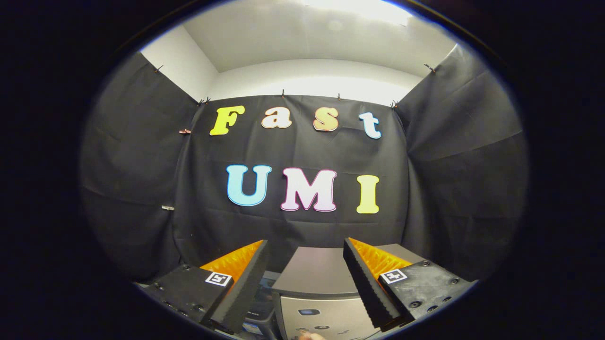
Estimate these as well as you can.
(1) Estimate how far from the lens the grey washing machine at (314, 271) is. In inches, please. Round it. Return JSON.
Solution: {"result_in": 13}
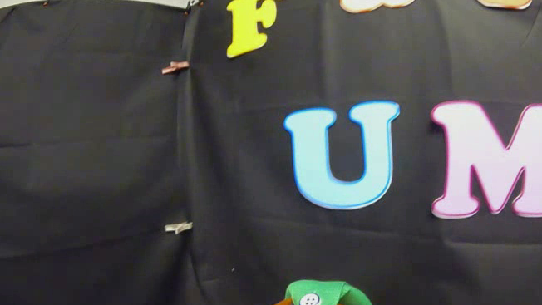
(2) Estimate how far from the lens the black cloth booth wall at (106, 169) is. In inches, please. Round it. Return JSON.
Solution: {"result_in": 35}
